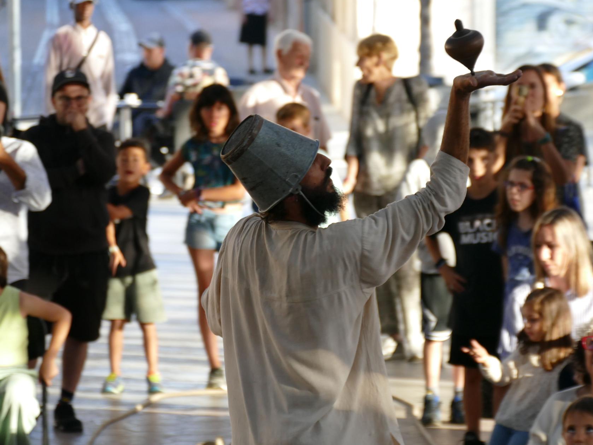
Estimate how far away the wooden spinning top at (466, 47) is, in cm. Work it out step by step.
Edge pixels: (456, 19), (473, 75)
Real size: about 15.4 cm
Size in the image = sqrt((473 - 456)^2 + (75 - 19)^2) = 59 px
Focal length: about 2240 px
Depth = focal length * real size / size in the image = 2240 * 15.4 / 59 = 584.7 cm
